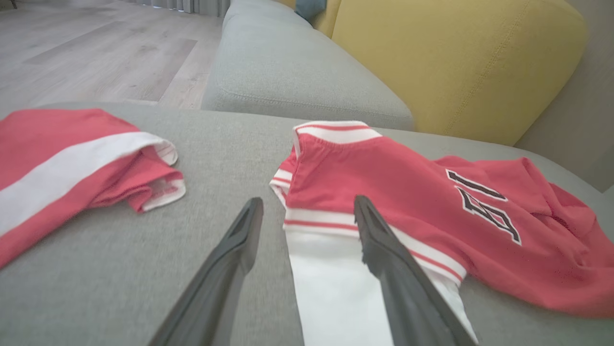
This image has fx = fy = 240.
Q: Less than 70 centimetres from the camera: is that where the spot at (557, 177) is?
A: yes
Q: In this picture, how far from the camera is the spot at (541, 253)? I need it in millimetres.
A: about 189 millimetres
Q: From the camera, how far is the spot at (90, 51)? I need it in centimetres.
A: about 132.8 centimetres
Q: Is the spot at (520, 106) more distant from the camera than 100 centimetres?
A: no
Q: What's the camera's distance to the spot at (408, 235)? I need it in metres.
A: about 0.189 metres
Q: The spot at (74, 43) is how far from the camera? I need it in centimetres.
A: about 136.8 centimetres
